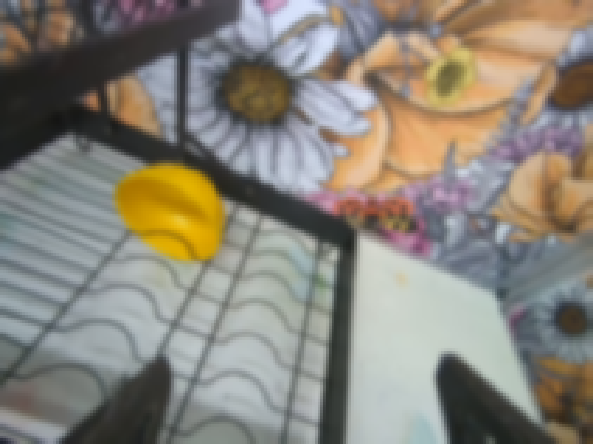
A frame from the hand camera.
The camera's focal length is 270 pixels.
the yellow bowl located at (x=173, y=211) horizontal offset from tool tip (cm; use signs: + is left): 14.9
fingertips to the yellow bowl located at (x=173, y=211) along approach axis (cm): 22.1
